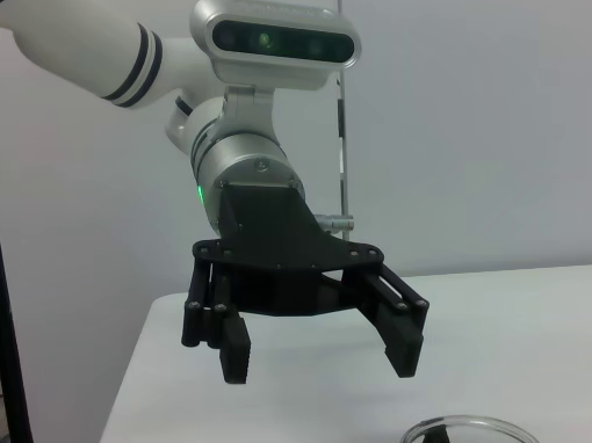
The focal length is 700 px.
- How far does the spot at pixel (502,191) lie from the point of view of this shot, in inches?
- 33 in
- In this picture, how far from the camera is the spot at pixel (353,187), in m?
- 0.83 m
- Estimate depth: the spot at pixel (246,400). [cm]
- 55 cm
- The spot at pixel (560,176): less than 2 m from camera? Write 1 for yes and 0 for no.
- 1
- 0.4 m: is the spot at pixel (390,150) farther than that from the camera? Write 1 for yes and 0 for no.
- 1
